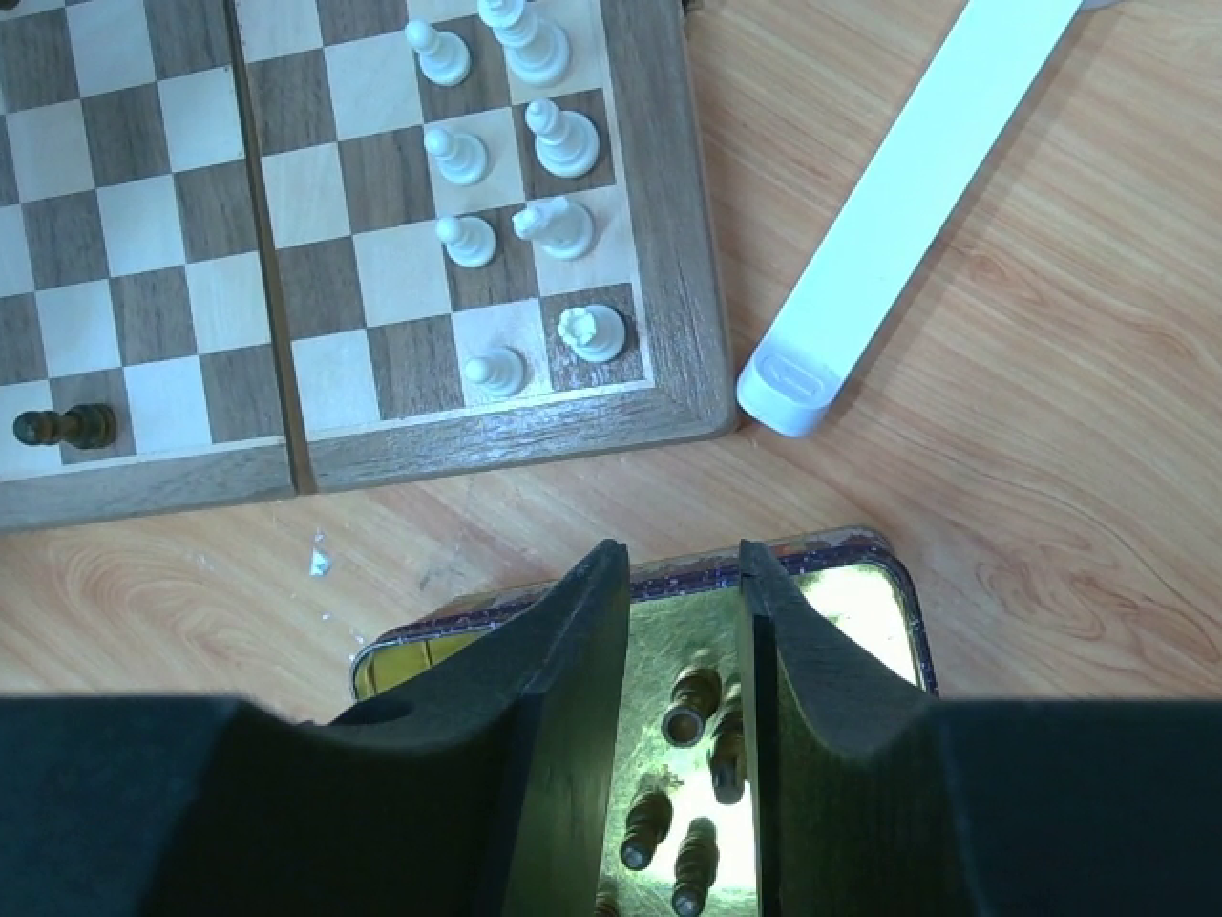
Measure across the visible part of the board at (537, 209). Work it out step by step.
Real span ≈ 14.5 cm
Endpoints: (272, 247), (701, 187)
Span in pixels = sqrt((701 - 272)^2 + (247 - 187)^2) = 433 px
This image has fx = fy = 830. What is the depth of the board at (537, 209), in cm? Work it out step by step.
Distance = focal length * real span / span in pixels = 830 * 14.5 / 433 = 27.8 cm
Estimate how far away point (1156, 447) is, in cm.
26.5
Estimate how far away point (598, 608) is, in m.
0.110
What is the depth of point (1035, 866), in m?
0.030
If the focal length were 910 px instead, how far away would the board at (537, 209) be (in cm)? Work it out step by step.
Distance = focal length * real span / span in pixels = 910 * 14.5 / 433 = 30.5 cm
